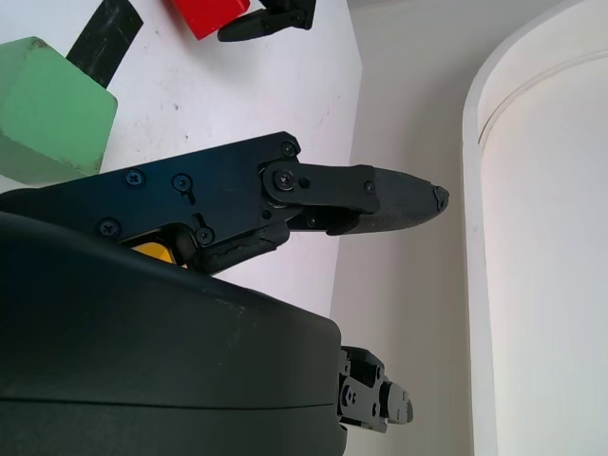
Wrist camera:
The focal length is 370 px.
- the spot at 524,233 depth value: 75.8cm
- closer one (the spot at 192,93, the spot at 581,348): the spot at 192,93
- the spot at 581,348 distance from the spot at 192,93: 72.8cm
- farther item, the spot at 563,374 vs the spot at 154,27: the spot at 563,374
